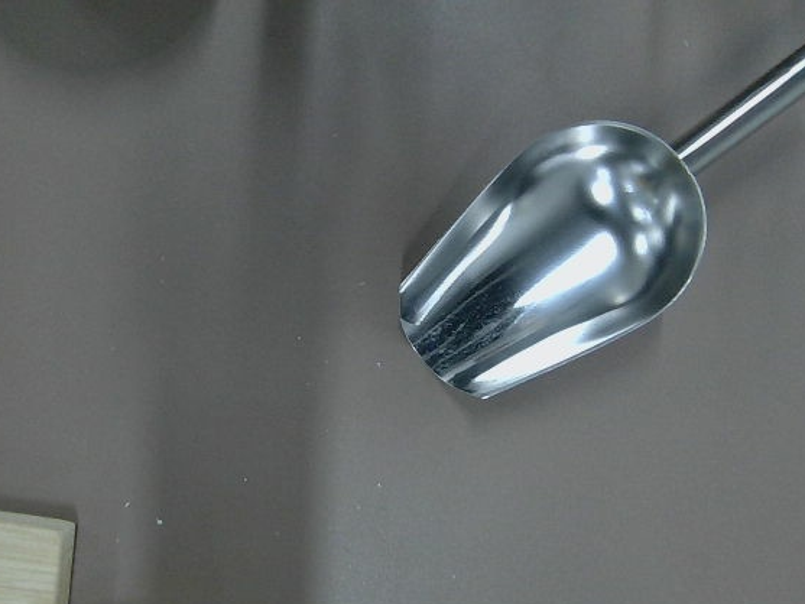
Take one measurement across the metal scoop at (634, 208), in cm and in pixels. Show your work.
Actual size: about 8.7 cm
Endpoints: (592, 123), (678, 295)
Size in the image = sqrt((678 - 592)^2 + (295 - 123)^2) = 192 px
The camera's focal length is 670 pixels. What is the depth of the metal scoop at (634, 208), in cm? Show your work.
Distance = focal length * actual size / size in the image = 670 * 8.7 / 192 = 30.4 cm
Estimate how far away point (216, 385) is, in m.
0.353
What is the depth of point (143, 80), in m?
0.350
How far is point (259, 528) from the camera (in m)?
0.354
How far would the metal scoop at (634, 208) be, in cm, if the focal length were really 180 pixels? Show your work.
Distance = focal length * actual size / size in the image = 180 * 8.7 / 192 = 8.2 cm
